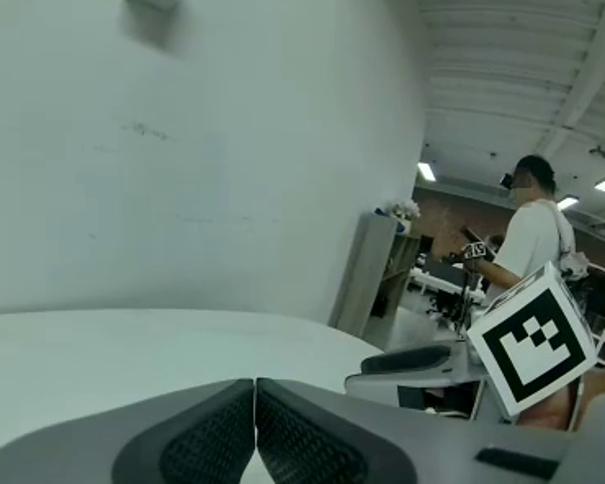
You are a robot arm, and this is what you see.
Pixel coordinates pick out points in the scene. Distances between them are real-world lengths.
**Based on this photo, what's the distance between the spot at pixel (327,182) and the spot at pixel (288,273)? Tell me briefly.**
Around 345 mm, point to point.

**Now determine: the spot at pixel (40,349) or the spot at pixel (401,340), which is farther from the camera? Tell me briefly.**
Farther: the spot at pixel (401,340)

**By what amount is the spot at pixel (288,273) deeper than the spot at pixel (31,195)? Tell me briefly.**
Looks like 583 mm.

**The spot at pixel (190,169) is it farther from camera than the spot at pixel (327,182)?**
No.

